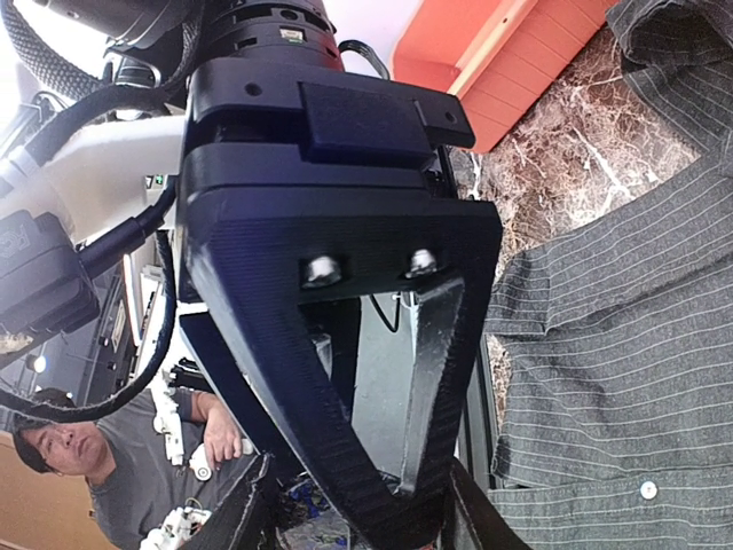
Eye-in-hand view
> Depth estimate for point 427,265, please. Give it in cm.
7.7
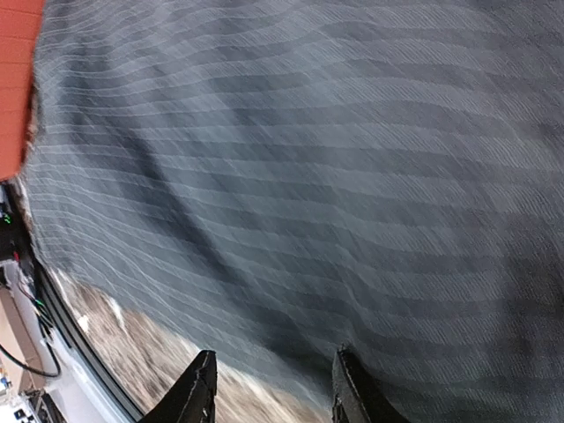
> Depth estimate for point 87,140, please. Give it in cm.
14.6
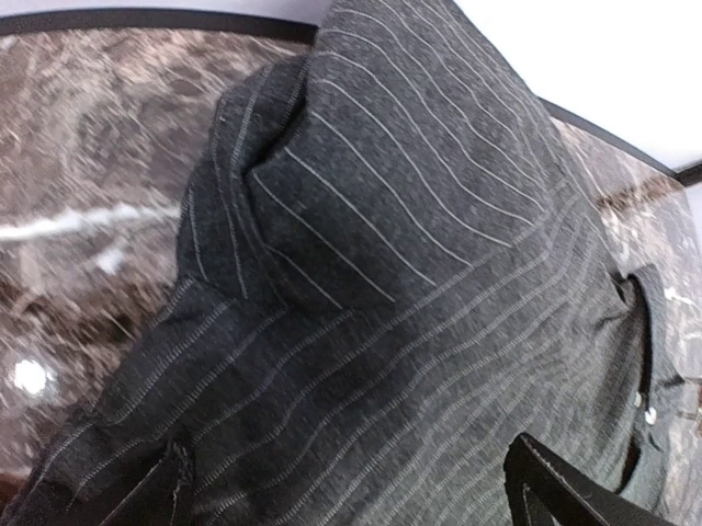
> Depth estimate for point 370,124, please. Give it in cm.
10.5
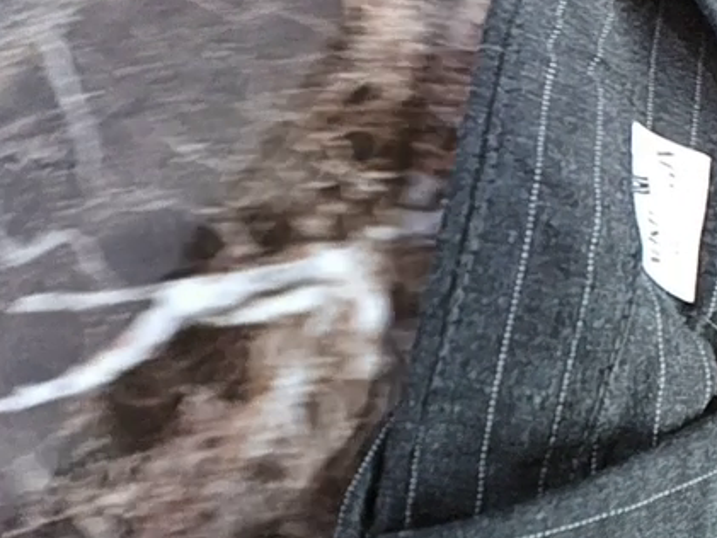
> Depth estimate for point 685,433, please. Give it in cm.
8.5
